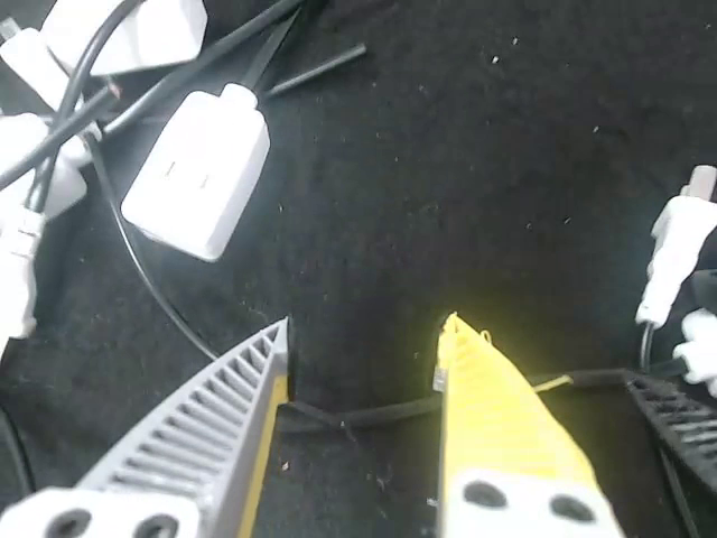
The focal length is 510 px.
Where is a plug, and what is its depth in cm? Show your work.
Location: (686, 221)
Endpoints: (636, 318), (700, 197)
Span in the image = sqrt((700 - 636)**2 + (318 - 197)**2) = 137 px
Physical span ~ 4.1 cm
Distance = focal length * physical span / span in the image = 510 * 4.1 / 137 = 15.3 cm
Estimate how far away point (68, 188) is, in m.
0.17
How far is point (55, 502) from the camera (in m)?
0.07
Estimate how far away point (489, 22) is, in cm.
19.2
